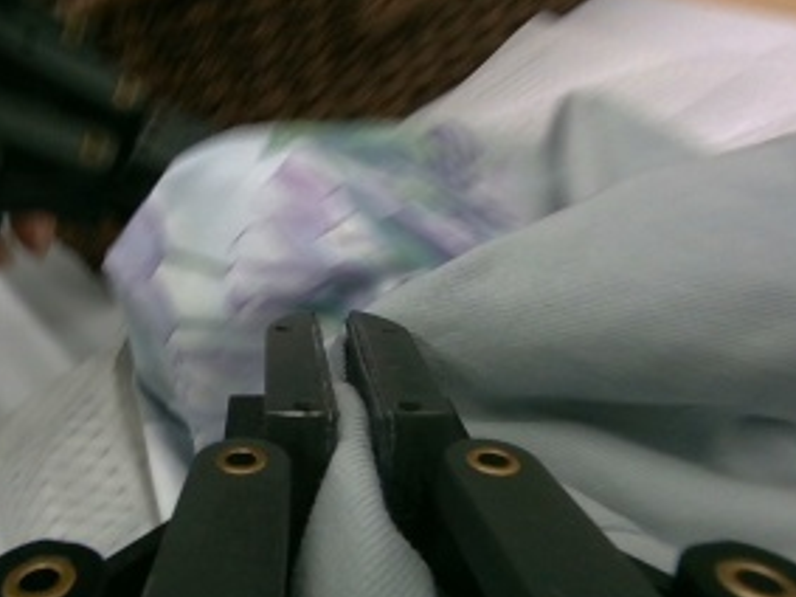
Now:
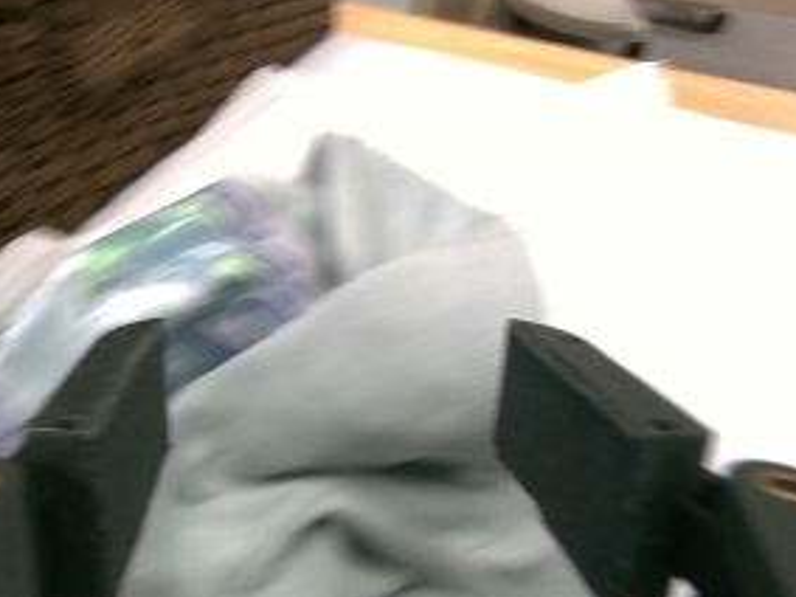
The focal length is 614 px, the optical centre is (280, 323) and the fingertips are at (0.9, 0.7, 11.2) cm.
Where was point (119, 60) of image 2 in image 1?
[395, 5]
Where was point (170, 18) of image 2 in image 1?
out of view
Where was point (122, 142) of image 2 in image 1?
[383, 89]
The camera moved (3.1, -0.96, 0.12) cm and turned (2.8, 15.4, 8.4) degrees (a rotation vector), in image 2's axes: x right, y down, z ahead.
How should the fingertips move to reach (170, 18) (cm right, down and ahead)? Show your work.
Same point in image 1: out of view, so can't triangulate
Depth by eye ~ 29.4 cm
Right of the camera = (x - centre x) * depth / focal length = (170 - 280) * 29.4 / 614 = -5.3 cm
Down from the camera = (y - centre y) * depth / focal length = (18 - 323) * 29.4 / 614 = -14.6 cm
From the fingertips = (right, down, depth) - fingertips = (-5.3, -14.6, 29.4) - (0.9, 0.7, 11.2) = (-6.2, -15.3, 18.2) cm
Between the fingers? no
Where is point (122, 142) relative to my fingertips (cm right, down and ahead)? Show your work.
Same point in image 1: (383, 89)
Lens distortion: small
Without the rotation = (383, 89) rotated by (-2.8, -15.4, -8.4) degrees = (185, 123)
Shift in x = 185 - 122 = 63 px
Pixels from centre = 185 - 280 = -95 px
Depth = (focal length * move right - pixels from centre * move ahead) / shift = (614 * 3.1 - (-95) * 0.12) / 63 = (1903.4 - (-11.4)) / 63 = 1914.8 / 63 = 30.4 cm
Right of the camera = (x - centre x) * depth / focal length = (122 - 280) * 30.4 / 614 = -7.8 cm
Down from the camera = (y - centre y) * depth / focal length = (142 - 323) * 30.4 / 614 = -9.0 cm
From the fingertips = (right, down, depth) - fingertips = (-7.8, -9.0, 30.4) - (0.9, 0.7, 11.2) = (-8.7, -9.7, 19.2) cm
Between the fingers? no
